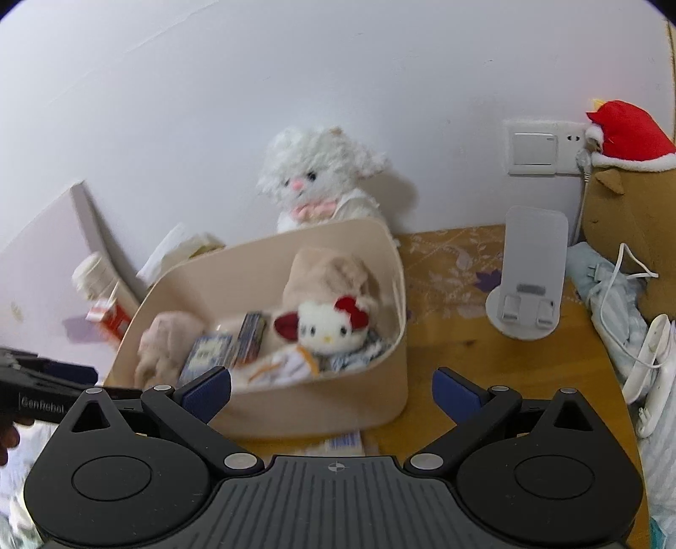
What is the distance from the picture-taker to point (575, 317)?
27.7cm

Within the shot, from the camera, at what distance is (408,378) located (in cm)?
29.4

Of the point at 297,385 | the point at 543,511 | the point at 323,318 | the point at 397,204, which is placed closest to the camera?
the point at 543,511

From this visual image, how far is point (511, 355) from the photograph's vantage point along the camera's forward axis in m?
0.275

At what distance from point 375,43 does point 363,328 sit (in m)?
0.357

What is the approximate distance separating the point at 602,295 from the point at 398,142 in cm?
33.5

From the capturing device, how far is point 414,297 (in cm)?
36.4

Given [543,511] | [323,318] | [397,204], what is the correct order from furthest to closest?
[397,204] → [323,318] → [543,511]

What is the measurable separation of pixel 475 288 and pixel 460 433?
0.322 meters

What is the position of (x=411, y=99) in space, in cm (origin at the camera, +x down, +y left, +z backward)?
(-25.9, -10.7, -36.9)

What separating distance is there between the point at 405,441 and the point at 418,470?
0.724ft

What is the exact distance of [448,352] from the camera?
0.985 ft

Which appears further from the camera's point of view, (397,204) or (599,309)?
(397,204)

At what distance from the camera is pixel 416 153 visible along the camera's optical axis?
16.38 inches

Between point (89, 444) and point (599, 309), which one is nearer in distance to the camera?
point (89, 444)

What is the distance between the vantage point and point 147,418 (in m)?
0.074

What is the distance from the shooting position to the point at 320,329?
288 mm

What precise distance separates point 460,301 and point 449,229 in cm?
16.4

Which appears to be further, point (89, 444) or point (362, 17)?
point (362, 17)

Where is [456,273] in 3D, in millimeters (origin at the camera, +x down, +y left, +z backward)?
(-21, -156, -382)

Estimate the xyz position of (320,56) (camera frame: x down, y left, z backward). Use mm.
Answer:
(-300, 15, -331)

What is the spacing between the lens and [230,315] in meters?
0.401

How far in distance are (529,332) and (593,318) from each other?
0.281 feet
